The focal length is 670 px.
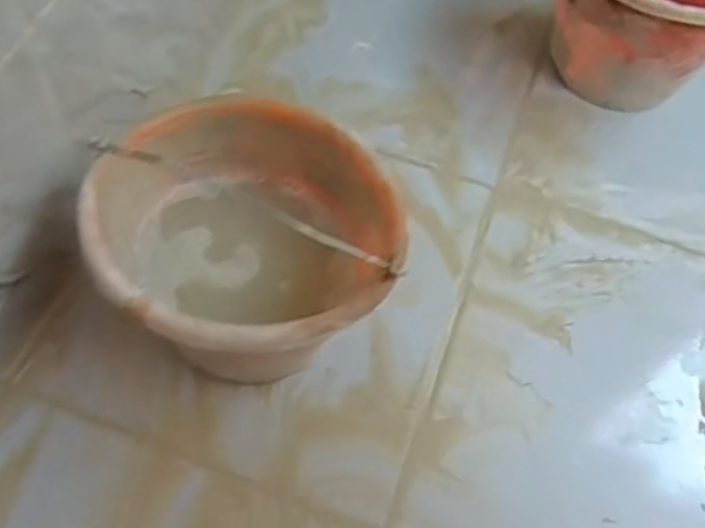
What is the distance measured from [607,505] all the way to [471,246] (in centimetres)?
27.6

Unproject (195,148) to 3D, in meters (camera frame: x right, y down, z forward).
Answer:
(-0.138, -0.100, 0.589)

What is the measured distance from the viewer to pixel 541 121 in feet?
2.652

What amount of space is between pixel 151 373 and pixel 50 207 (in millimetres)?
170

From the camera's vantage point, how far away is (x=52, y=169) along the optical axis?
0.566 m

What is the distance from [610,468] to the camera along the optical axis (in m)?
0.589

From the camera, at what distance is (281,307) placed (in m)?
0.567

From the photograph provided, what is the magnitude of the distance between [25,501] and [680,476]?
0.557 m

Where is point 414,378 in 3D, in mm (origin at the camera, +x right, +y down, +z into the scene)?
(56, 106, 616)

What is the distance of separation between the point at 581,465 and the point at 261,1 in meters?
0.690

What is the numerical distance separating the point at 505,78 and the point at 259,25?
0.314m

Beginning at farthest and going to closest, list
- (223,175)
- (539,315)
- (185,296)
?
(539,315) → (223,175) → (185,296)

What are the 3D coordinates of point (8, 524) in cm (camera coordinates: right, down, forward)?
(-28.0, 21.2, 51.1)

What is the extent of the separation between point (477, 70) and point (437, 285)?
30.6 cm

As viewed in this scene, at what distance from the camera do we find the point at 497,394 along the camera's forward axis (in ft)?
2.015

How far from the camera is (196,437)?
1.837 feet

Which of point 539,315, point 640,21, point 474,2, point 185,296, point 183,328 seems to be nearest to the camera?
point 183,328

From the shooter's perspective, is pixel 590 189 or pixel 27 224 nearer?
pixel 27 224

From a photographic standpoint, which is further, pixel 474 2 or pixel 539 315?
pixel 474 2

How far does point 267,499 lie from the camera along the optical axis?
531 mm

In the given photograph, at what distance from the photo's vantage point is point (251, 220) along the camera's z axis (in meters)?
0.591

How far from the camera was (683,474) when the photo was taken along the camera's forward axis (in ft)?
1.950

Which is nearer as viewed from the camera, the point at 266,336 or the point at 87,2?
the point at 266,336
